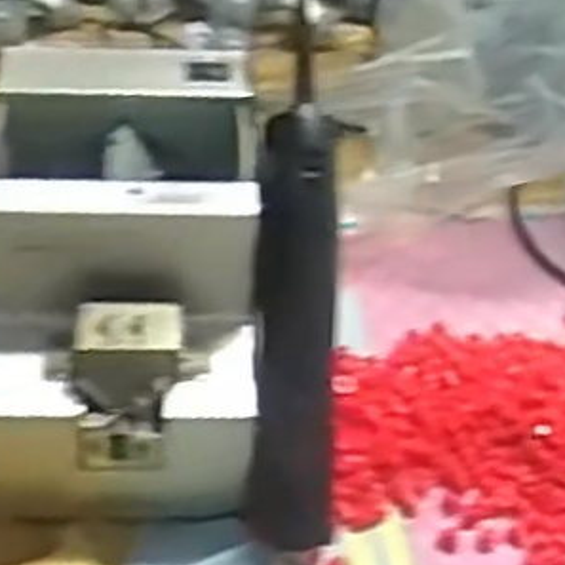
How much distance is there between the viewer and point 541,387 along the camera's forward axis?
0.644m

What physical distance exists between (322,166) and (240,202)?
6.3cm

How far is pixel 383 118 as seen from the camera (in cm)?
80.0

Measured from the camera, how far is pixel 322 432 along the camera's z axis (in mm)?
561

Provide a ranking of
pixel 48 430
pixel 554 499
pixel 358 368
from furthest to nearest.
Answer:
pixel 358 368 > pixel 554 499 > pixel 48 430

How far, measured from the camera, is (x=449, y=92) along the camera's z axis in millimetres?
767

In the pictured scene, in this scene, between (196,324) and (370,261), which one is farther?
(370,261)

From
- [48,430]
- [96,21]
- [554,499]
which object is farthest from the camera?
[96,21]

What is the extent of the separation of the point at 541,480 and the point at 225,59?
0.865 ft

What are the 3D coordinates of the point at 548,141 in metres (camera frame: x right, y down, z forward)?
(0.154, -0.082, 0.699)

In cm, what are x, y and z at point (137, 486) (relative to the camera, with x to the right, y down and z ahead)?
(-6.6, 9.2, 55.7)

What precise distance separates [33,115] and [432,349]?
249 millimetres

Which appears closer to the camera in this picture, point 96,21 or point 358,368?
point 358,368

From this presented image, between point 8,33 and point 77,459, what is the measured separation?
42.8cm

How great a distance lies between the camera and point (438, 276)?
73.5cm

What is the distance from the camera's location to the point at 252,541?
1.845 feet

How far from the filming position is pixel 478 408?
62.2 centimetres

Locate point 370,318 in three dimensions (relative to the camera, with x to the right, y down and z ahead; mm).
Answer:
(50, 20, 696)

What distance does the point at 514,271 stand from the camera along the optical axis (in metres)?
0.748

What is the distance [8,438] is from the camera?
53.5cm

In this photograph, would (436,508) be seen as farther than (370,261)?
No

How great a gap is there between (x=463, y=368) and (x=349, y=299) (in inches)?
3.47

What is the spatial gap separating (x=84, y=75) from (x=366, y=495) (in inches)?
9.89
